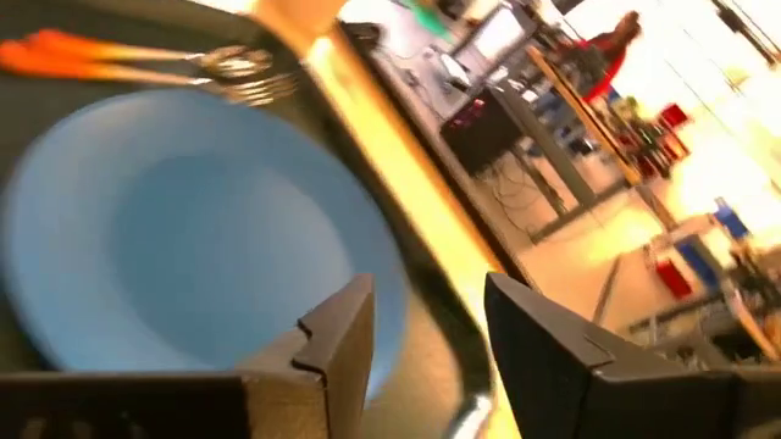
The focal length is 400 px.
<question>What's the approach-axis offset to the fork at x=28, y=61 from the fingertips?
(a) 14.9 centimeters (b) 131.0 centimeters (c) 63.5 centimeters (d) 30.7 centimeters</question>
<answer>(a)</answer>
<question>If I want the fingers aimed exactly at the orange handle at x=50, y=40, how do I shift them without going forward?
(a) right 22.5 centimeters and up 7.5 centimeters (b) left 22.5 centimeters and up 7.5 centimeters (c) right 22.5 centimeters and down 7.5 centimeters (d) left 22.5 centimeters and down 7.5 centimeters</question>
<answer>(b)</answer>
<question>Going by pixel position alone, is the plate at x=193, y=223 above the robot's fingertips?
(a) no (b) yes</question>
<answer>(b)</answer>
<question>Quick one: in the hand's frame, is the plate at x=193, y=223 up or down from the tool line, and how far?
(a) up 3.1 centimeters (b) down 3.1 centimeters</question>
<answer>(b)</answer>
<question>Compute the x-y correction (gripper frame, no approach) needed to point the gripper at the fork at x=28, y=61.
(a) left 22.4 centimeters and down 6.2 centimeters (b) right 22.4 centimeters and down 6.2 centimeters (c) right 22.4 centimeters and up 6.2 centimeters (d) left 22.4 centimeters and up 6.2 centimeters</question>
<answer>(d)</answer>
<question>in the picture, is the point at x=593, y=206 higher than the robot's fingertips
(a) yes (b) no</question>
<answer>(a)</answer>
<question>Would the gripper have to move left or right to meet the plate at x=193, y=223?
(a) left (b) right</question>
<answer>(a)</answer>
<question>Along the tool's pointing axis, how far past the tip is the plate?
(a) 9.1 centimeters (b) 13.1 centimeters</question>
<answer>(b)</answer>
